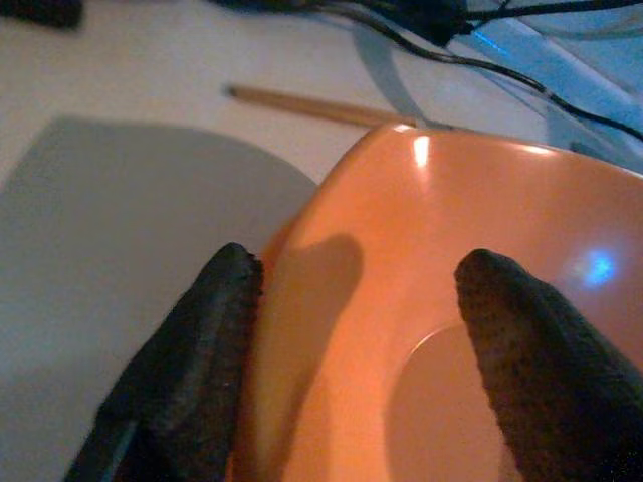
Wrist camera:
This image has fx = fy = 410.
(1) Tell which is farther away: the point at [186, 22] or the point at [14, 174]. Tell me briefly.
Solution: The point at [186, 22] is the farther one.
(2) Tell which is farther away: the point at [556, 79] or the point at [316, 397]. Tell me briefly.
Solution: The point at [556, 79] is the farther one.
(3) Tell which is farther away: the point at [401, 324] or the point at [528, 369]. Tell me briefly.
Solution: The point at [401, 324] is the farther one.
(4) How far away from the viewer does the point at [404, 424] sit? Tell me briefly.
Solution: It's 0.127 metres away.
(5) From the point at [14, 174], how far is the point at [556, 79]? Tell me briefly.
Solution: Around 0.428 metres, point to point.
(6) what is distance between the point at [528, 369] and the point at [401, 324]
Tell me briefly.
Solution: Just about 0.066 metres.
